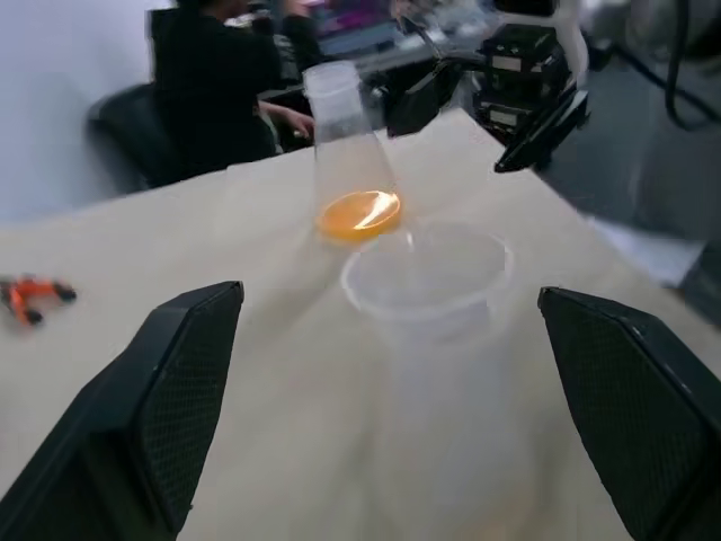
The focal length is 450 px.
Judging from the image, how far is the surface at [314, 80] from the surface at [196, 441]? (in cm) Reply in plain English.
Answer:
As the crow flies, the surface at [314, 80] to the surface at [196, 441] is 42.3 cm.
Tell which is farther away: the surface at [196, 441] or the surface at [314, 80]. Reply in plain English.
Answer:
Comparing the surface at [314, 80] and the surface at [196, 441], the more distant object is the surface at [314, 80].
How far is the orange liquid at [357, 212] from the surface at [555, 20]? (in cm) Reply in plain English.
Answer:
The real-world distance between the orange liquid at [357, 212] and the surface at [555, 20] is approximately 25.8 cm.
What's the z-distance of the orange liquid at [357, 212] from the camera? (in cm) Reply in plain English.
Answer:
By my estimate, the orange liquid at [357, 212] is 47.4 cm from the camera.
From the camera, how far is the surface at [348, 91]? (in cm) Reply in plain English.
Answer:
The camera sees the surface at [348, 91] at a depth of 41.7 cm.
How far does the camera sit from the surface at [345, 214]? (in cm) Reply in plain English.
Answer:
The surface at [345, 214] lies at roughly 47.8 cm from the camera.
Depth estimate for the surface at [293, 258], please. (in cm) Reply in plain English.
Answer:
The depth of the surface at [293, 258] is 48.1 cm.
